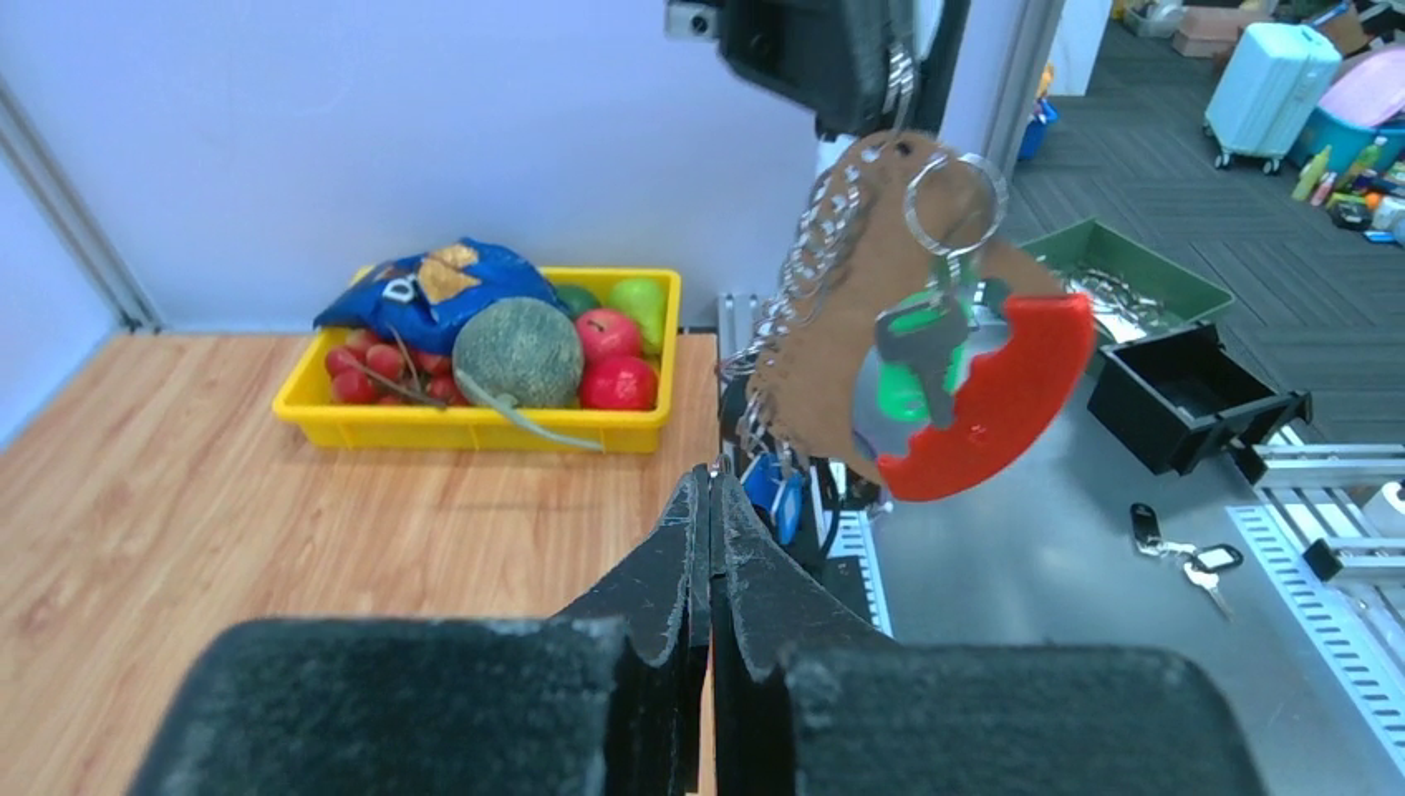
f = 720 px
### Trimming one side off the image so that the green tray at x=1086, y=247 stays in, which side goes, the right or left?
left

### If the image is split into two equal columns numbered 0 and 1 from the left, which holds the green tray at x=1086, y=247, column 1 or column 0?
column 1

